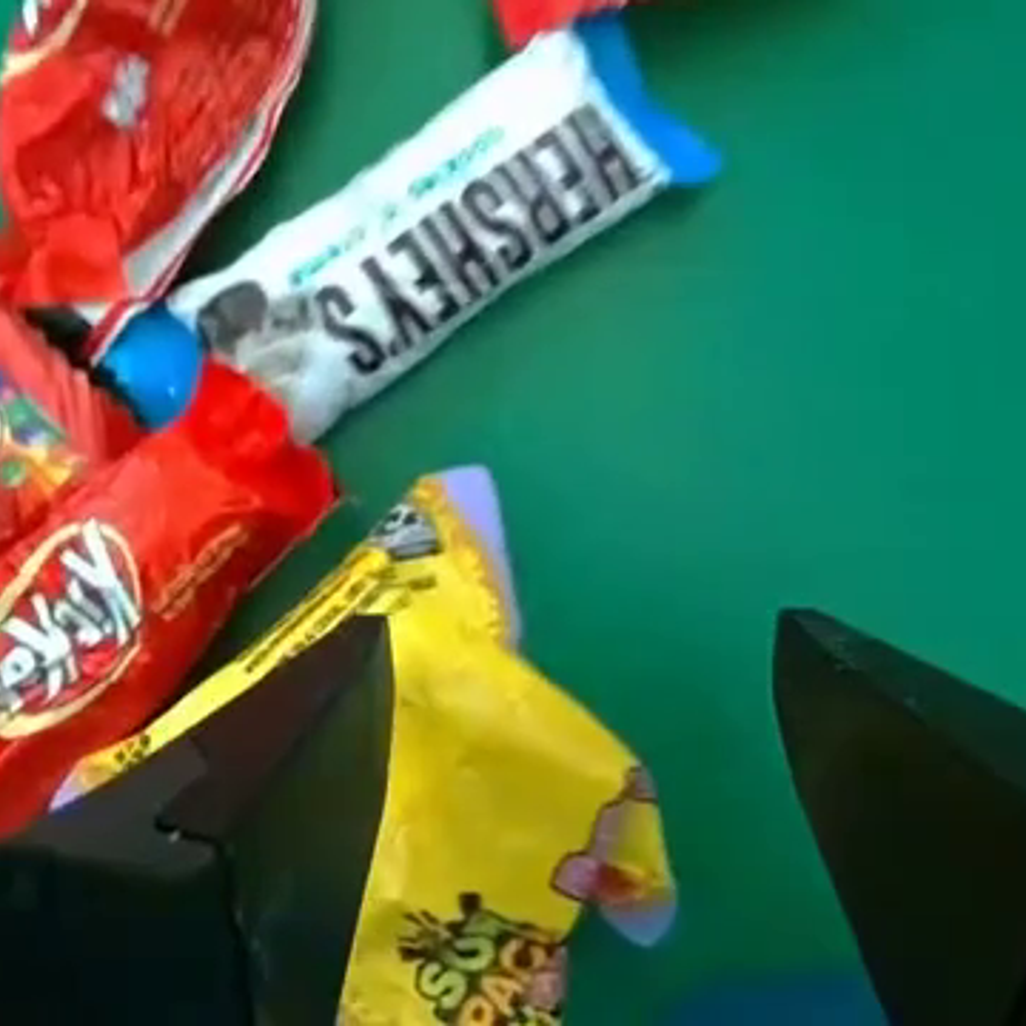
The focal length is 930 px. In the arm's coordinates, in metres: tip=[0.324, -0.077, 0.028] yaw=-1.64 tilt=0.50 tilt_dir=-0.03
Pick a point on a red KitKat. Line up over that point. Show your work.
Red KitKat: at (52, 642)
Spot straight below the gripper: (563, 662)
Error right in the image ≈ -0.069 m
Error up in the image ≈ 0.002 m
Image right, in the arm's axes = (cos(yaw), sin(yaw)) = (cos(-1.64), sin(-1.64)) = (-0.069, -0.998)
Image up, in the arm's axes = (-sin(yaw), cos(yaw)) = (0.998, -0.069)
Move = error right · image right + error up · image up = -0.069 · (-0.069, -0.998) + 0.002 · (0.998, -0.069) = (0.007, 0.069) m
New position = tip + move = (0.324, -0.077) + (0.007, 0.069) = (0.331, -0.008) m
Distance to move = √(0.007² + 0.069²) = 0.069 m
Lined up before the move (within 0.02 m)? 0.069 ≥ 0.02, so no
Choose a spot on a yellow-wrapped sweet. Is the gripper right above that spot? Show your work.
Yellow-wrapped sweet: at (465, 813)
Spot straight below the gripper: (563, 662)
Error right in the image ≈ -0.013 m
Error up in the image ≈ -0.017 m
Image right, in the arm's axes = (cos(yaw), sin(yaw)) = (cos(-1.64), sin(-1.64)) = (-0.069, -0.998)
Image up, in the arm's axes = (-sin(yaw), cos(yaw)) = (0.998, -0.069)
Move = error right · image right + error up · image up = -0.013 · (-0.069, -0.998) + (-0.017) · (0.998, -0.069) = (-0.016, 0.014) m
New position = tip + move = (0.324, -0.077) + (-0.016, 0.014) = (0.308, -0.063) m
Distance to move = √((-0.016)² + 0.014²) = 0.021 m
Lined up (within 0.02 m)? 0.021 ≥ 0.02, so no
